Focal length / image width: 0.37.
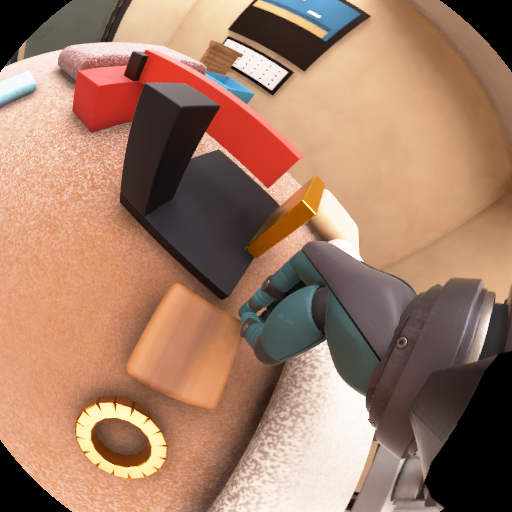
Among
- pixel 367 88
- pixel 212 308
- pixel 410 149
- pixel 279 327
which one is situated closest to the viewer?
pixel 279 327

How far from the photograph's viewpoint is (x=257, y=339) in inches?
4.23

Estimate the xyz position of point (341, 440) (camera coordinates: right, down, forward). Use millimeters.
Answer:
(95, 204, 123)

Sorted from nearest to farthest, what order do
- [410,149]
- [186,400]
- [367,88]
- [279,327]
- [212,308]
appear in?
[279,327], [186,400], [212,308], [367,88], [410,149]

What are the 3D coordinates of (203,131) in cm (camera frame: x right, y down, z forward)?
(-4.7, -11.2, 14.2)

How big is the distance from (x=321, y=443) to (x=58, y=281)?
301 mm

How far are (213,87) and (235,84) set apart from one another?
76.64 inches

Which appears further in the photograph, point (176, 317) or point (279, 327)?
point (176, 317)

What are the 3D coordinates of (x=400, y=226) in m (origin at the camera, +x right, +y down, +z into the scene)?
(1.676, -0.342, 1.743)

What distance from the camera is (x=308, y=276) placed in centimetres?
10.3

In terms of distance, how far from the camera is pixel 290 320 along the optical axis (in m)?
0.08

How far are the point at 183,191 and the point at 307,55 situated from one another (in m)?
2.06

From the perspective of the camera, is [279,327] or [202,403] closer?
[279,327]

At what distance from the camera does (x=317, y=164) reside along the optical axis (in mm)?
1780

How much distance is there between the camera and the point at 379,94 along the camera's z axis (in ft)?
3.39

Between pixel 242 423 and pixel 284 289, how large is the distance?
0.17 meters

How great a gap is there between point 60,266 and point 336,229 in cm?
48.0

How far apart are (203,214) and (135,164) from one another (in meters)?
0.11

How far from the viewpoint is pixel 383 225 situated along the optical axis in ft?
6.05

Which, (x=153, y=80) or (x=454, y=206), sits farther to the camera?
(x=454, y=206)

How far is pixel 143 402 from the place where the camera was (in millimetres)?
117

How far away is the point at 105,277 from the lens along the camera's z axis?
14.8 centimetres

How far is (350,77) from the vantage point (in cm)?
104.4
